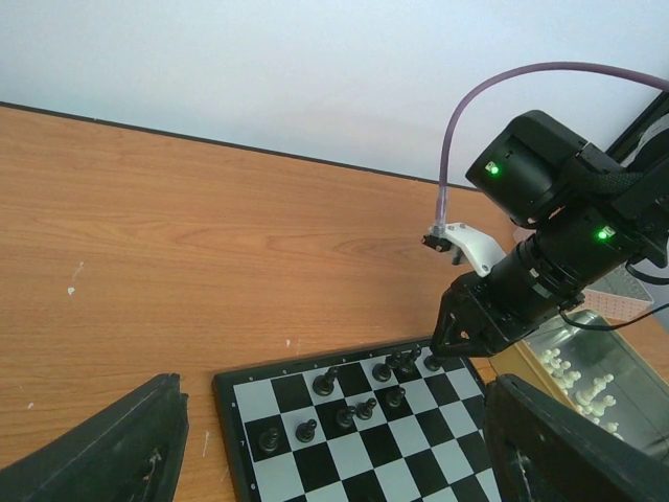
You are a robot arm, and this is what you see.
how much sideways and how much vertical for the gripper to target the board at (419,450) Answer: 75 millimeters right, 240 millimeters down
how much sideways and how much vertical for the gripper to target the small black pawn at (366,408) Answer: 28 millimeters right, 206 millimeters down
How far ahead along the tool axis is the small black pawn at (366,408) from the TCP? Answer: 200 millimeters
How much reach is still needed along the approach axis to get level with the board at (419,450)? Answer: 184 millimeters
